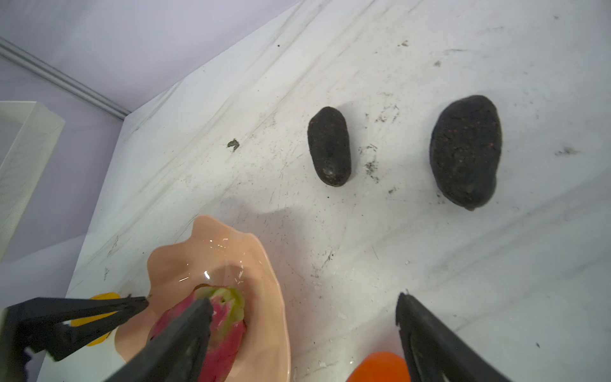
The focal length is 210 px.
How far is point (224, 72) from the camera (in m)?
0.490
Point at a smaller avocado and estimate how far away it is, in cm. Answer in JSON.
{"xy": [328, 145], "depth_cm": 23.8}
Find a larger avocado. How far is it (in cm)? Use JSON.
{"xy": [466, 151], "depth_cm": 17.1}
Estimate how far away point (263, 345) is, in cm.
23.2
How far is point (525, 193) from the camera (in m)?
0.180
